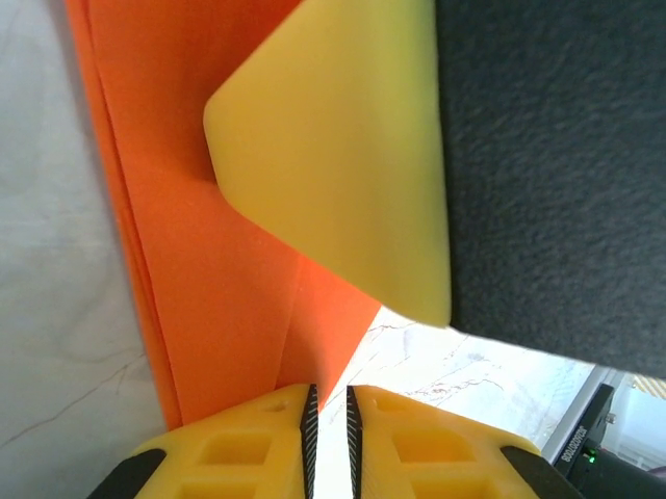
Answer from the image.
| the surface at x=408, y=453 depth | 7 centimeters |
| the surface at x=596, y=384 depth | 38 centimeters |
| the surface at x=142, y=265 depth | 6 centimeters |
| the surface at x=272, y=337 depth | 8 centimeters |
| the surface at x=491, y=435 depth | 7 centimeters |
